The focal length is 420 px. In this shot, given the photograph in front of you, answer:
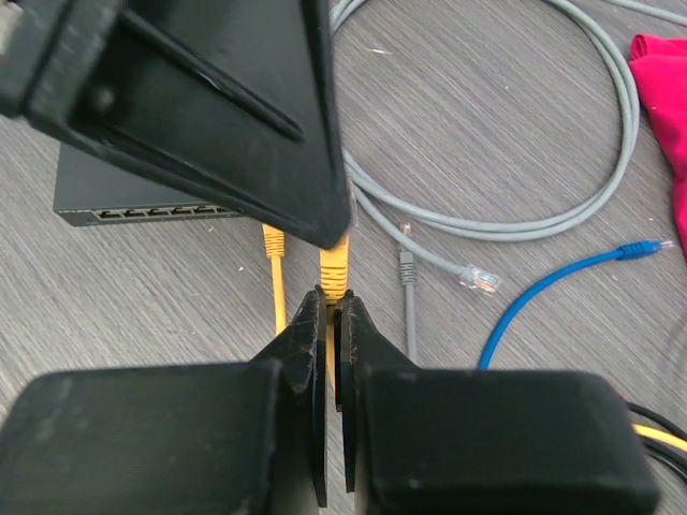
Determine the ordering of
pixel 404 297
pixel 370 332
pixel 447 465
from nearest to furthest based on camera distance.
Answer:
pixel 447 465, pixel 370 332, pixel 404 297

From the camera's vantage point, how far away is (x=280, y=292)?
10.20 inches

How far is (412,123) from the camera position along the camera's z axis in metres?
0.326

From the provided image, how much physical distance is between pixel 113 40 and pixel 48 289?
237mm

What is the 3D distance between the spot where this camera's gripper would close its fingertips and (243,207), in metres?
0.060

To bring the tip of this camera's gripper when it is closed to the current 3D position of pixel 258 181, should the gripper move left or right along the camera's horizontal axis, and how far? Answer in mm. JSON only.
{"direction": "left", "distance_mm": 19}

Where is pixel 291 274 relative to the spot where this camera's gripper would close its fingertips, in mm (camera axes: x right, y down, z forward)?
(-33, -7, 128)

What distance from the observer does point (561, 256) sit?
0.303 m

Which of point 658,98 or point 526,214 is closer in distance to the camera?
point 526,214

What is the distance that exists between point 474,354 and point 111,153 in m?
0.249

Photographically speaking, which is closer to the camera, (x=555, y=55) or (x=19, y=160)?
(x=19, y=160)

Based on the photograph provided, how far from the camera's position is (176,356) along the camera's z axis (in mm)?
253

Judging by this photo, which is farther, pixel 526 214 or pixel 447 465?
pixel 526 214

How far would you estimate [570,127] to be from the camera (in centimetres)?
34.3

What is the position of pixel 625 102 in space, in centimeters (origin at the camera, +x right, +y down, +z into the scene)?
(23.5, -13.0, 34.9)

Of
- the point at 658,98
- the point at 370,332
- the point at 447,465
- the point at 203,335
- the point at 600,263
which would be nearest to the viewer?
the point at 447,465

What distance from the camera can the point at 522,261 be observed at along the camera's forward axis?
299 mm

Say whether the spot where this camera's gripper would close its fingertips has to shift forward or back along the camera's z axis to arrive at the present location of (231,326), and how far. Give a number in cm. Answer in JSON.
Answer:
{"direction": "forward", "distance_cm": 11.3}

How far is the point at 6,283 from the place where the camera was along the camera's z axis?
25.6 cm

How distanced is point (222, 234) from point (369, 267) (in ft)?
0.331

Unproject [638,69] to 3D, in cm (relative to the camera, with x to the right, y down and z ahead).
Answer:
(24.9, -16.0, 35.4)

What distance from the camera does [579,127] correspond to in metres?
0.344

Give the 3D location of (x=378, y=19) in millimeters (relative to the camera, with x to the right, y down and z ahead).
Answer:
(28, -203, 357)

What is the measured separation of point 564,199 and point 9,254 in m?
0.386

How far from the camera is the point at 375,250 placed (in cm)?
28.9

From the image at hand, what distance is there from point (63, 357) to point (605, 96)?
0.452m
